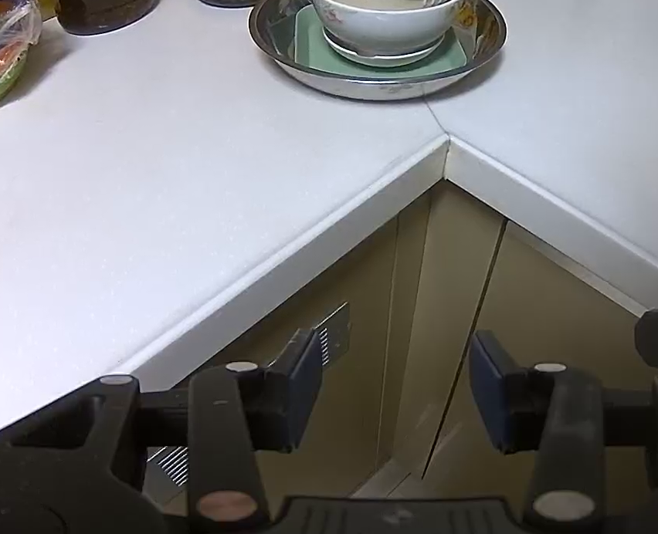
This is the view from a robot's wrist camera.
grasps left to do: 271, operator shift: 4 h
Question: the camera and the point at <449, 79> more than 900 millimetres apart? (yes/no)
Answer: no

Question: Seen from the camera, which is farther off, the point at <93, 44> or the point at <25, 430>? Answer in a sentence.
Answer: The more distant is the point at <93, 44>.

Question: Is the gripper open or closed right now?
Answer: Open, holding nothing

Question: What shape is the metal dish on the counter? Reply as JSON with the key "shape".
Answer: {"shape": "round"}

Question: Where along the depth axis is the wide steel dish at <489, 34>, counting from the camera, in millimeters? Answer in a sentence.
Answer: It's about 439 millimetres away.

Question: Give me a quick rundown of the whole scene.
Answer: A white L-shaped countertop meets at an inside corner, with tan cabinet fronts below it. Near the corner sits a metal dish holding a green piece and a bowl, with a few partly cut-off items at the top left. Dark gripper fingers fill the bottom of the frame.

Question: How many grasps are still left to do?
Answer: There are 271 grasps left to do.

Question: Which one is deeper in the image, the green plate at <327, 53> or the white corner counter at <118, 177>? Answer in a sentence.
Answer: The green plate is further away.

